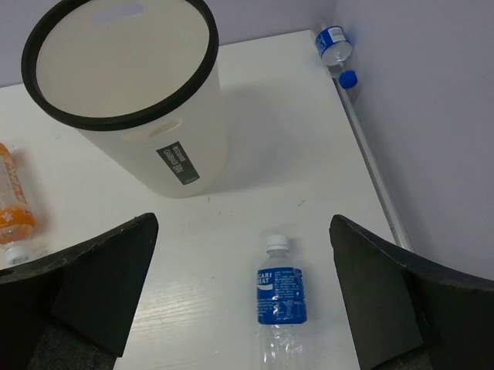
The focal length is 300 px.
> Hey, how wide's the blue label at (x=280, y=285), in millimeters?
60 millimeters
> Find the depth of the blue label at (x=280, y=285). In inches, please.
15.0 inches
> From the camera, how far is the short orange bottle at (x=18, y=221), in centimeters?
44.3 centimeters
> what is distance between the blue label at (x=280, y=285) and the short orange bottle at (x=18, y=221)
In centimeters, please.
39.4 centimeters
